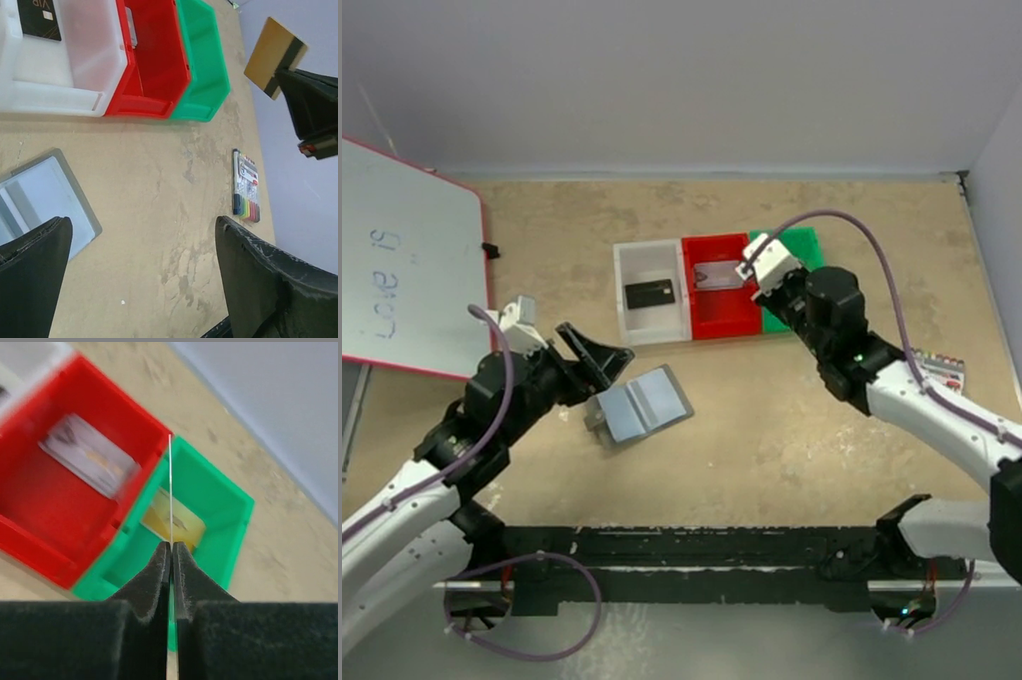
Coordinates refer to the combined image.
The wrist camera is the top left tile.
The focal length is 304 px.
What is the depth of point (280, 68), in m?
0.327
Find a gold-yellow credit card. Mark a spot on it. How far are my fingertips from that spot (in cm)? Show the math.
Where the fingertips would meet: at (142, 223), depth ~ 14.8 cm
Gold-yellow credit card: at (274, 56), depth ~ 32.4 cm
Forward = object depth - fingertip depth = 32.4 - 14.8 = 17.6 cm
Right of the fingertips ~ 13.3 cm
Down from the fingertips ~ -14.9 cm
Straight-line distance = sqrt(forward**2 + right**2 + down**2) = sqrt(17.6**2 + 13.3**2 + (-14.9)**2) = 26.6 cm
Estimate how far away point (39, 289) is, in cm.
10.7
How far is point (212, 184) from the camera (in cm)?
55.8
